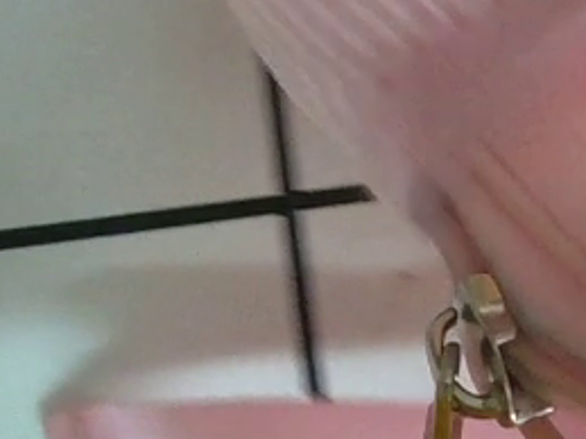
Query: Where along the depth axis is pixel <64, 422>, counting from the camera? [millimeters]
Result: 174mm from the camera.
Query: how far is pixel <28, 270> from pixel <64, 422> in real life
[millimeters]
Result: I'd say 29mm.
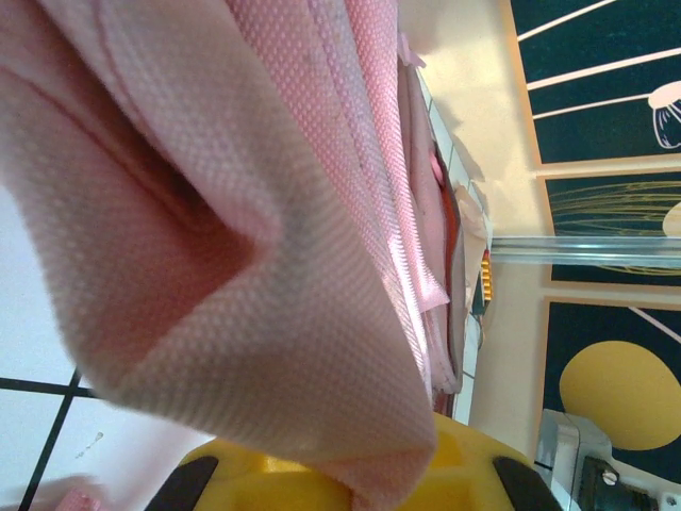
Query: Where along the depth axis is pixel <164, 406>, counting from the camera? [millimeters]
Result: 50mm from the camera.
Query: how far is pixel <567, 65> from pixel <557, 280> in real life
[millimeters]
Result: I'd say 487mm.
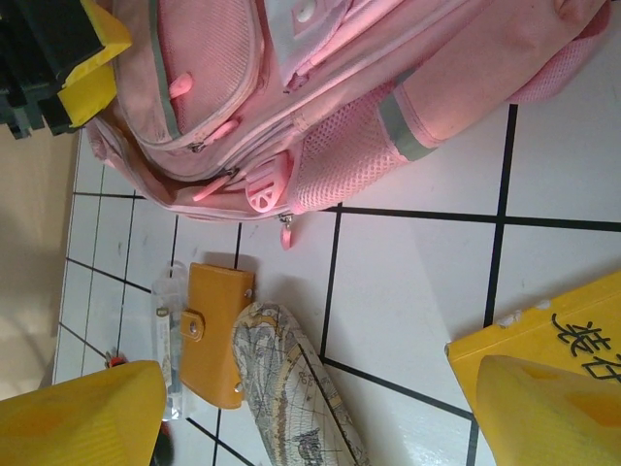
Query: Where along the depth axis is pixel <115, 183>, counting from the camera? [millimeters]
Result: 484mm from the camera.
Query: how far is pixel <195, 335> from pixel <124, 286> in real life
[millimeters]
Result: I'd say 185mm.
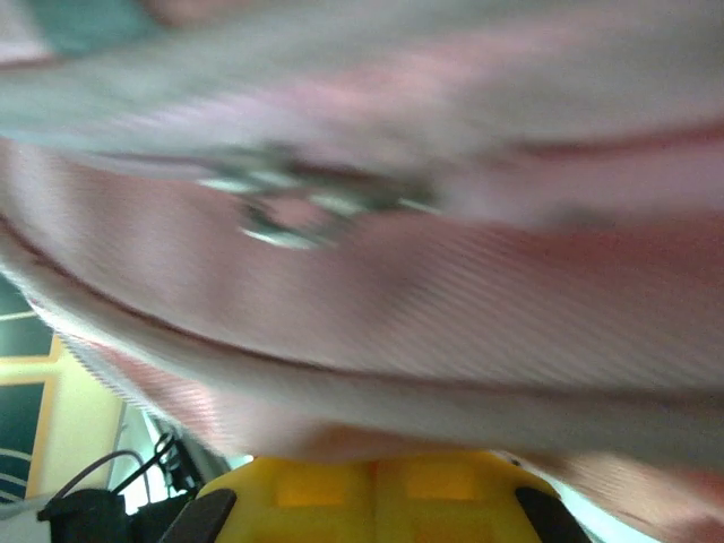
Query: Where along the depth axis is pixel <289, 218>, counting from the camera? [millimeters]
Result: 90mm from the camera.
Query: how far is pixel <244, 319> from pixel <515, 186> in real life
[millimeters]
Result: I'd say 56mm.
